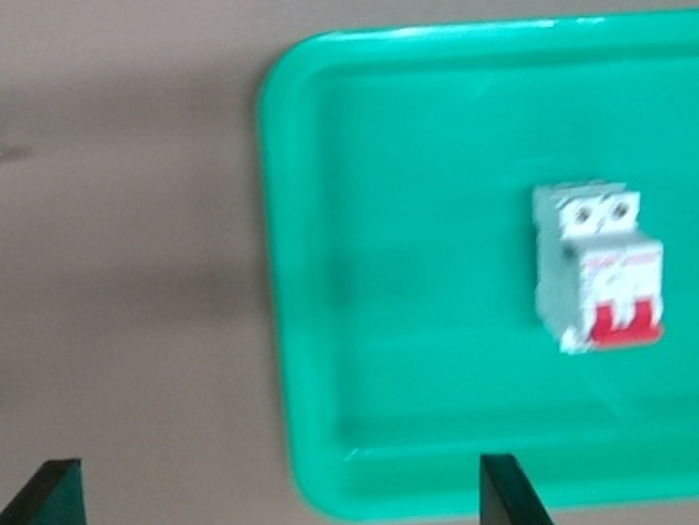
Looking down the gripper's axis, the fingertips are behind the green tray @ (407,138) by 19.3 centimetres.
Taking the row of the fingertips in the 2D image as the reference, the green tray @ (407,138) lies above it.
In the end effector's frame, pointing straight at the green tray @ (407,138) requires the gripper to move up.
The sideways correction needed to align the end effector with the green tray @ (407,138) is 5.3 centimetres to the right.
